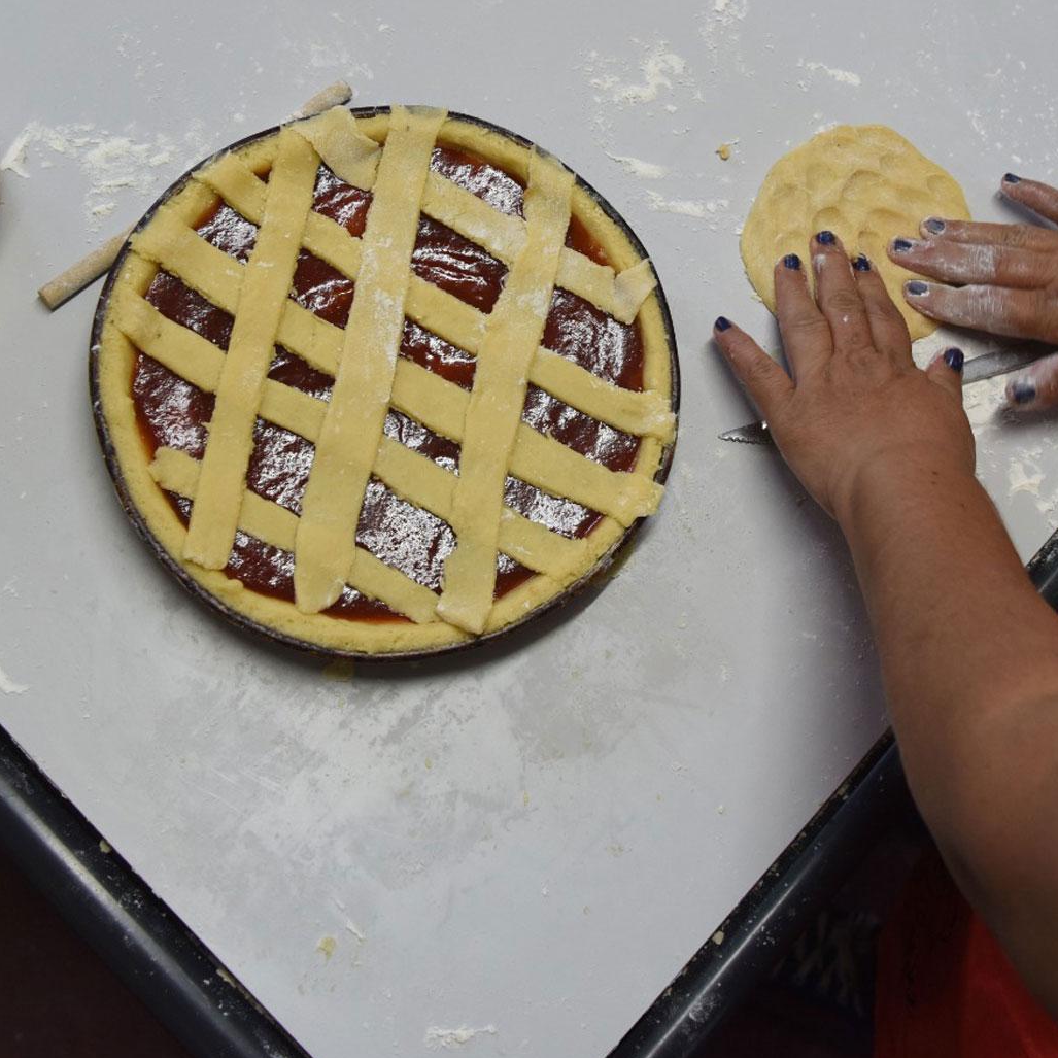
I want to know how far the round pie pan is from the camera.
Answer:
about 74.4 centimeters
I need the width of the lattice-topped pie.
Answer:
about 30.0 centimeters
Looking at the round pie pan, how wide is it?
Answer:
about 28.3 centimeters
